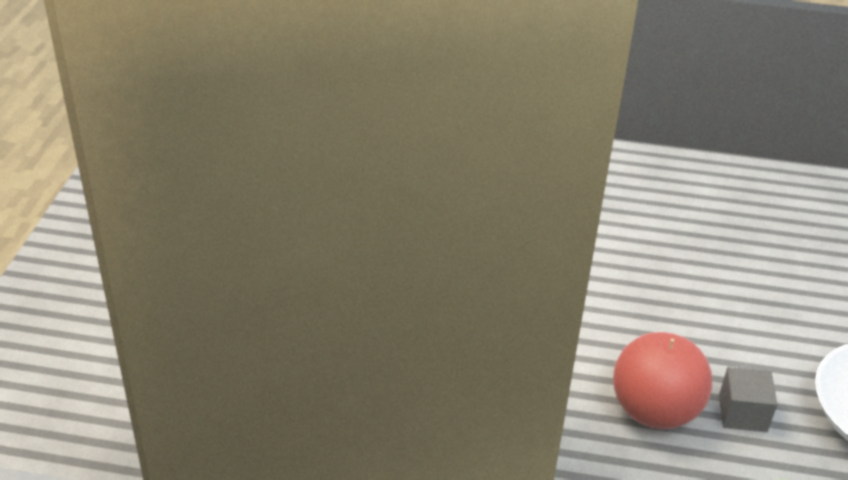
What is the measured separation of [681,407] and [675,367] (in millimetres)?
33

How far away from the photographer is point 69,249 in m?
1.107

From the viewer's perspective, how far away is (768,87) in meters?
1.381

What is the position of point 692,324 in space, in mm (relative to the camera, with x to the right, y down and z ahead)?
(253, 80, 1056)

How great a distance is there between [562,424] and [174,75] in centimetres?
31.8

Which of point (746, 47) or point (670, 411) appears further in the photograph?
point (746, 47)

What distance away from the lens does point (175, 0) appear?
0.451 meters

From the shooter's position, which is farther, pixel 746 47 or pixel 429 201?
pixel 746 47

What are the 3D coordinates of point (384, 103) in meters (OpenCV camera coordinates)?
(-0.017, -0.060, 0.494)

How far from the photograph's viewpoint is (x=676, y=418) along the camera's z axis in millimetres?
919

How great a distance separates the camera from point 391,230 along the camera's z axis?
54.2 cm

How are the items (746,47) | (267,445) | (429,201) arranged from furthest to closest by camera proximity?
(746,47), (267,445), (429,201)

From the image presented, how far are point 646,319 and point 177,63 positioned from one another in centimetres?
68.4

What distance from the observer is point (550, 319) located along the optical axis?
0.595 meters

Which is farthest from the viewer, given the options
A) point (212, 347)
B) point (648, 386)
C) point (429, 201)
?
point (648, 386)

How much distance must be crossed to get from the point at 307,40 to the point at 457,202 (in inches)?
4.47

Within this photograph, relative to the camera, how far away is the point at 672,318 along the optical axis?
3.482 feet

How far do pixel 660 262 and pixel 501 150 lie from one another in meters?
0.639

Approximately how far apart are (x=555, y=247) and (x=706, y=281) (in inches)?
22.92

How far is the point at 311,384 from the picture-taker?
0.607 metres

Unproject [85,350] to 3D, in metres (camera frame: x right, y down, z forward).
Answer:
(-0.304, 0.099, 1.004)

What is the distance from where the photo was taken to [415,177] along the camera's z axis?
0.523 m

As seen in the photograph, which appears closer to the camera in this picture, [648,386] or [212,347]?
[212,347]
